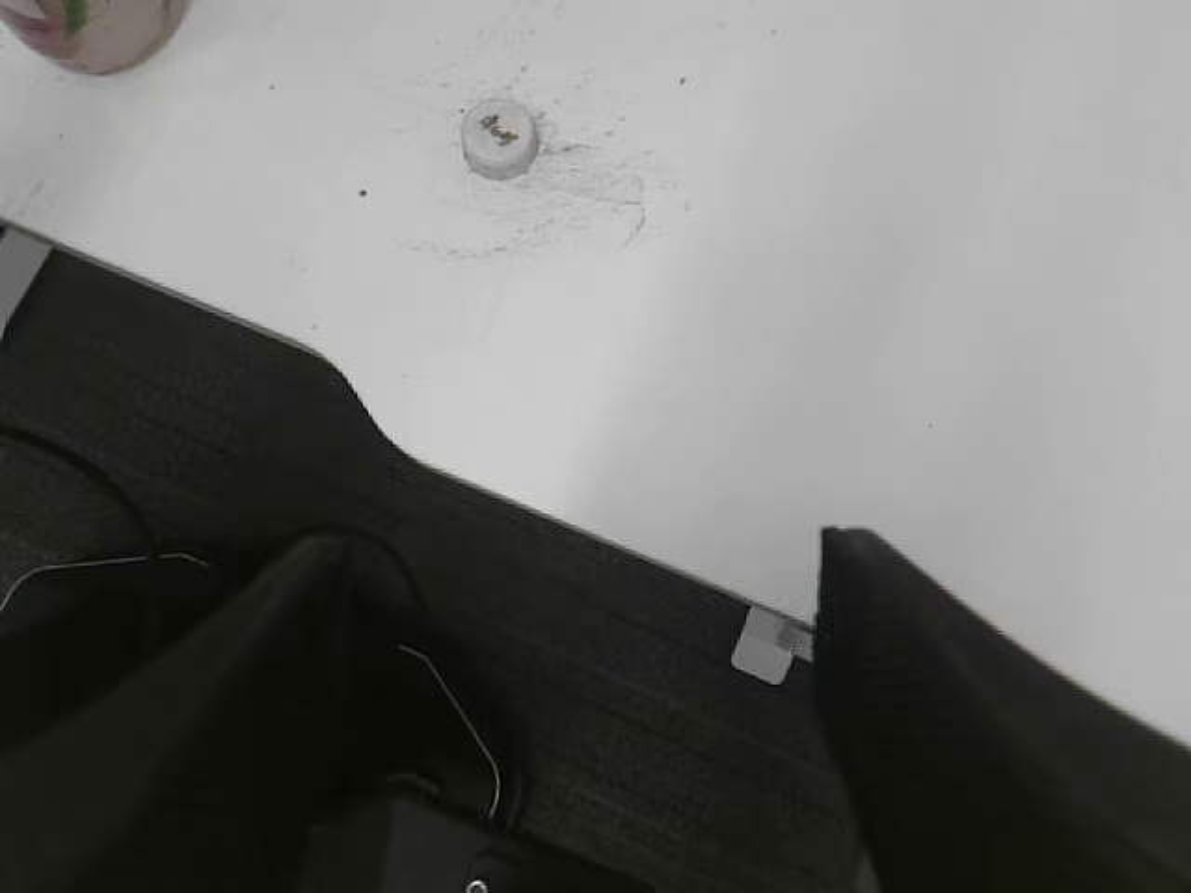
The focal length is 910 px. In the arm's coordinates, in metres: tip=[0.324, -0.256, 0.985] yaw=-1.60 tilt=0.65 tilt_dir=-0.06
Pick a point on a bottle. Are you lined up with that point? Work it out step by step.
Bottle: at (88, 36)
Going straight down, the gripper lands at: (556, 619)
Error right in the picture: about -0.184 m
Error up in the picture: about 0.220 m
Picture right, in the arm's axes = (cos(yaw), sin(yaw)) = (cos(-1.60), sin(-1.60)) = (-0.029, -1.000)
Picture up, in the arm's axes = (-sin(yaw), cos(yaw)) = (1.000, -0.029)
Move = error right * picture right + error up * picture up = -0.184 * (-0.029, -1.000) + 0.220 * (1.000, -0.029) = (0.225, 0.178) m
Goal = tip + move = (0.324, -0.256) + (0.225, 0.178) = (0.549, -0.078) m
Length of the move = sqrt(0.225^2 + 0.178^2) = 0.287 m
Lined up (within 0.02 m)? 0.287 >= 0.02, so no
